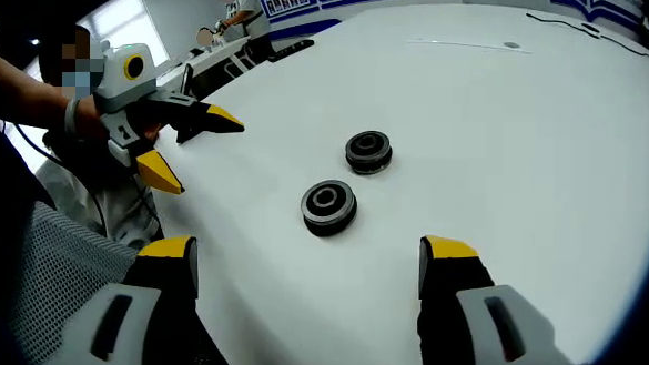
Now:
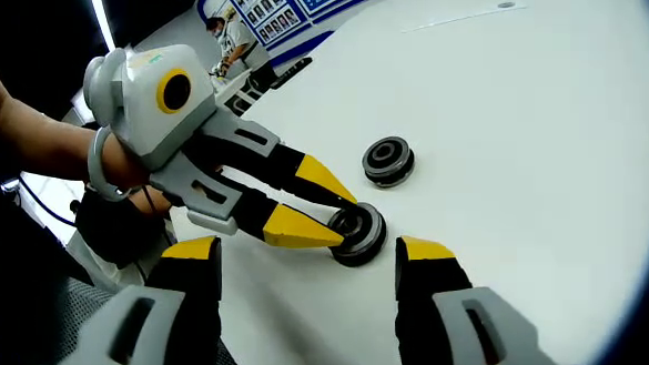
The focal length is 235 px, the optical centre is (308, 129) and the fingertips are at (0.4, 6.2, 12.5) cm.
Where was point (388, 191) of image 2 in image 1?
[363, 177]
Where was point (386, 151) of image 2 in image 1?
[369, 142]
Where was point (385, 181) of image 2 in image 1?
[362, 168]
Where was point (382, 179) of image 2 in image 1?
[359, 165]
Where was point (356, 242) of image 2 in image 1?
[327, 214]
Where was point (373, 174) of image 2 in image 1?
[353, 159]
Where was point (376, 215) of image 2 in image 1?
[350, 195]
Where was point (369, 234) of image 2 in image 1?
[341, 210]
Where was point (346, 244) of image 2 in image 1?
[318, 214]
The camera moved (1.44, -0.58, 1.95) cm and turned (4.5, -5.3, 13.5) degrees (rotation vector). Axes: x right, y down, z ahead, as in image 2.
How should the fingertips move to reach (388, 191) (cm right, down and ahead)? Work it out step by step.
Same point in image 1: (363, 177)
Lens distortion: too large to triangulate
Depth by eye ~ 17.5 cm
Right of the camera ~ 6.4 cm
Down from the camera ~ 4.9 cm
Offset = (right, down, depth) - fingertips = (6.4, 4.9, 17.5) - (0.4, 6.2, 12.5) = (6.0, -1.3, 5.0) cm
Between the fingers? no
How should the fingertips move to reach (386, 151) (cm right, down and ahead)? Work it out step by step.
Same point in image 1: (369, 142)
Lens distortion: too large to triangulate
Depth by eye ~ 18.3 cm
Right of the camera ~ 6.3 cm
Down from the camera ~ 1.7 cm
Offset = (right, down, depth) - fingertips = (6.3, 1.7, 18.3) - (0.4, 6.2, 12.5) = (5.9, -4.5, 5.8) cm
Between the fingers? no
